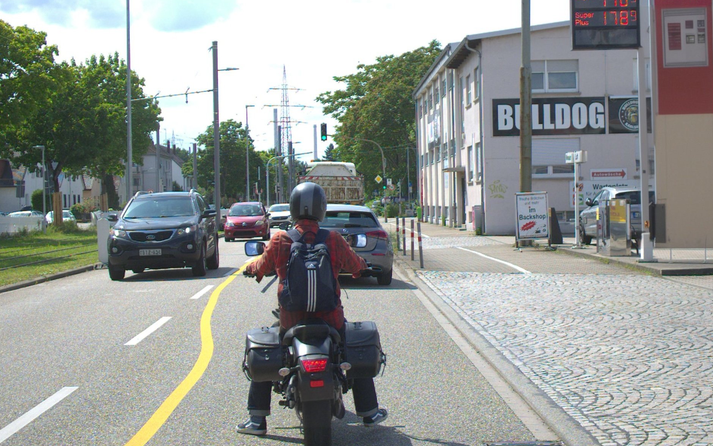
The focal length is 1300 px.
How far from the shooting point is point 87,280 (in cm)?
2559

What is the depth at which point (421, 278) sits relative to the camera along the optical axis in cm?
2479

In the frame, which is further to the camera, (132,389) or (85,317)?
(85,317)

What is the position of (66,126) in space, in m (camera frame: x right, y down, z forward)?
(-16.45, -5.45, 73.90)

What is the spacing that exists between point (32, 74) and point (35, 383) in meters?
50.2

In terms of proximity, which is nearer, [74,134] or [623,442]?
[623,442]

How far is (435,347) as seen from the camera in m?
13.6

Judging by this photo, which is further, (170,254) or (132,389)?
(170,254)

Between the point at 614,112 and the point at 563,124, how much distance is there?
198 centimetres

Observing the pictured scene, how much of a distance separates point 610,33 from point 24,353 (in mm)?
15281

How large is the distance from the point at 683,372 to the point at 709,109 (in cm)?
1517

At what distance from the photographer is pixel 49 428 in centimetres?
877

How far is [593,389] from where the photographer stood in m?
10.2

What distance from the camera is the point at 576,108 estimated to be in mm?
49122

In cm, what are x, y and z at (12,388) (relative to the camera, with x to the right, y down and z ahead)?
(-286, 136, 1081)

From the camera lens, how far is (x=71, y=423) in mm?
9018

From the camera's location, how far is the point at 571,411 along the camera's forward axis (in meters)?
9.41

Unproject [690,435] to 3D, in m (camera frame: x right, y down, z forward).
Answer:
(2.12, 1.33, 8.26)

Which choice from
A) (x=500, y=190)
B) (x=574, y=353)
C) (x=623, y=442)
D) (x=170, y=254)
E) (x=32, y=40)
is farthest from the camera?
(x=32, y=40)

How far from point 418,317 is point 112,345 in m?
4.72

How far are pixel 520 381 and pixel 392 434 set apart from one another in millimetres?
2784

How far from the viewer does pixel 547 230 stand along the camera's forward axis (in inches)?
1339

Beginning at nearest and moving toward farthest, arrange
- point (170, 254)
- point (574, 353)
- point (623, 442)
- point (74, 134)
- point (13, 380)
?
point (623, 442)
point (13, 380)
point (574, 353)
point (170, 254)
point (74, 134)
